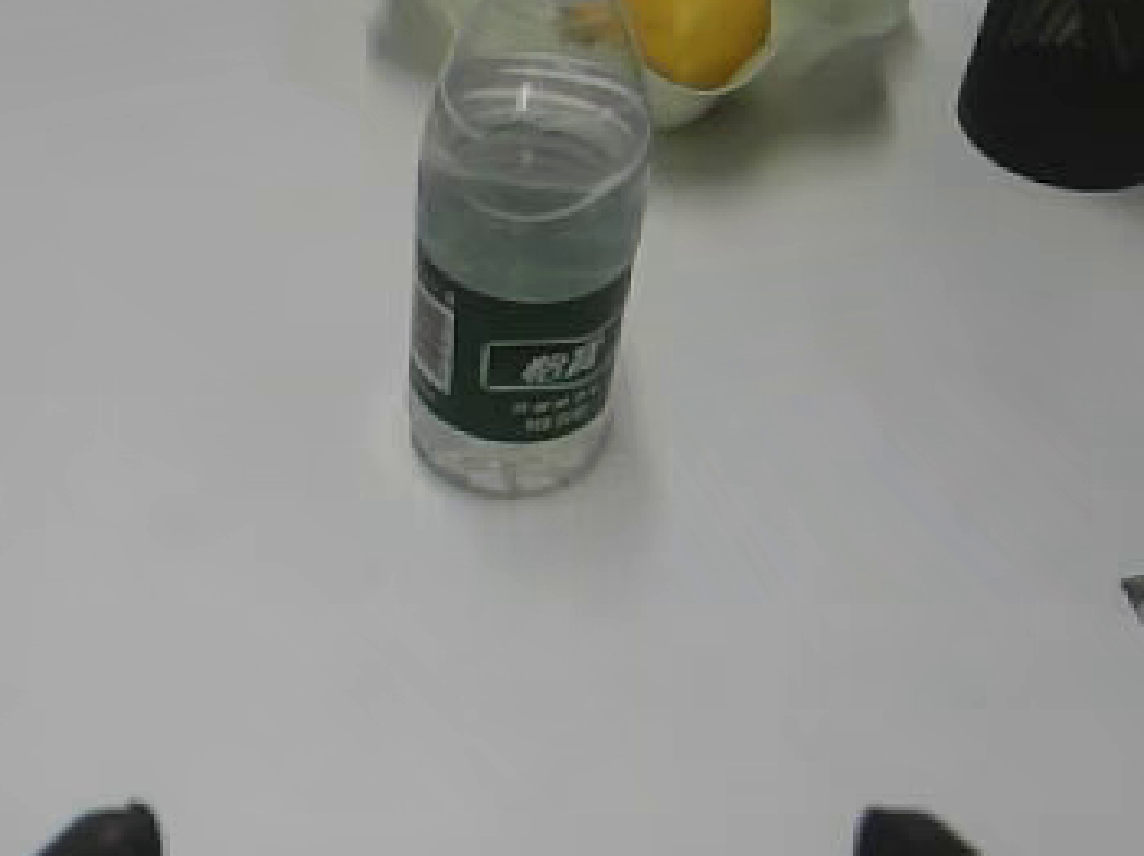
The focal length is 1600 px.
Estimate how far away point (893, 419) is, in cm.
48.8
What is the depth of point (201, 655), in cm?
41.8
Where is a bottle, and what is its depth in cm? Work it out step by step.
Position in the image: (540, 135)
Edge pixels: (424, 162), (641, 189)
Apparent size = √((641 − 424)² + (189 − 162)²) = 219 px
Actual size ≈ 5.3 cm
Depth = focal length × actual size / apparent size = 1600 × 5.3 / 219 = 38.7 cm
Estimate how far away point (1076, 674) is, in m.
0.429
